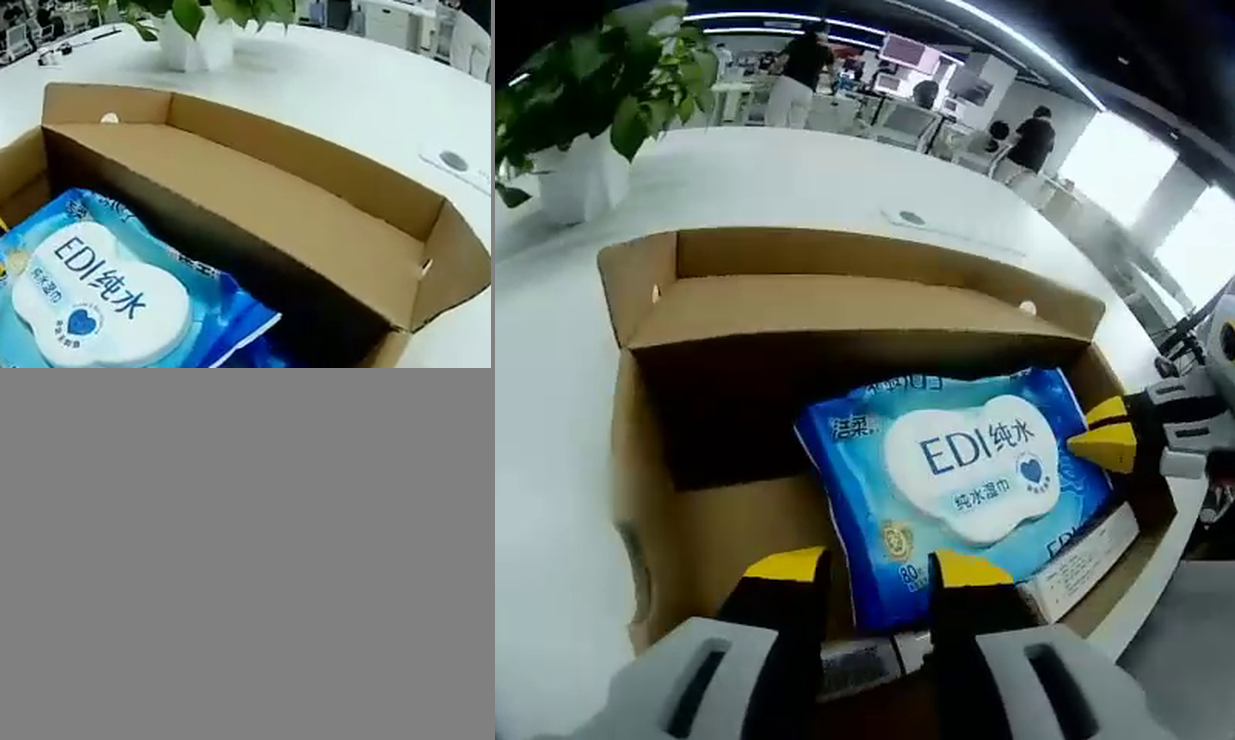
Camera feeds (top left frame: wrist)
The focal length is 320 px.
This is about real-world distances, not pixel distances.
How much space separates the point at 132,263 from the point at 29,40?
5.76m

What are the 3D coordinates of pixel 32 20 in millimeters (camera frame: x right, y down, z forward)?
(-3501, -3191, 4340)

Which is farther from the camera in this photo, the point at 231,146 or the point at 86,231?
the point at 231,146

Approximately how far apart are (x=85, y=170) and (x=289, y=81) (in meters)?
0.39

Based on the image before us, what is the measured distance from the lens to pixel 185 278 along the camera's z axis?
144 millimetres

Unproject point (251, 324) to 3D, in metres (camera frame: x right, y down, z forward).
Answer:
(0.004, 0.054, 0.117)

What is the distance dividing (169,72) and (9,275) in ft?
1.70

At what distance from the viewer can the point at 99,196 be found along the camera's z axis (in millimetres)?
193

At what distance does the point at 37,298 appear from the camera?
0.13 m

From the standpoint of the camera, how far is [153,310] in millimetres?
127

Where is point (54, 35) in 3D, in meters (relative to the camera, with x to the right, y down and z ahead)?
(-2.951, -2.661, 4.301)

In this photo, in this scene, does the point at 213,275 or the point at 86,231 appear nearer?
the point at 213,275

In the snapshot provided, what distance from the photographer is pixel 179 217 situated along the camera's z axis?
0.16 meters

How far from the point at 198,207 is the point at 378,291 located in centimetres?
8.5

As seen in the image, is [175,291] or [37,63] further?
[37,63]

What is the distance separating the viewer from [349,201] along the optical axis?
252mm

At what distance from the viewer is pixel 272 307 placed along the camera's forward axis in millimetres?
133

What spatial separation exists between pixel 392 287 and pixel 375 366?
4.5cm

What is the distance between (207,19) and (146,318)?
50.8 centimetres

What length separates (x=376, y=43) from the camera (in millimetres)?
803

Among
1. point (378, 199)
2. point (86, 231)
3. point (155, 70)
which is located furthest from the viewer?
point (155, 70)

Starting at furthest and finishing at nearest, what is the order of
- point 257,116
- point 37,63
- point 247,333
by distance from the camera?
1. point 37,63
2. point 257,116
3. point 247,333

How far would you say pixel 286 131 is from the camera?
0.28 metres
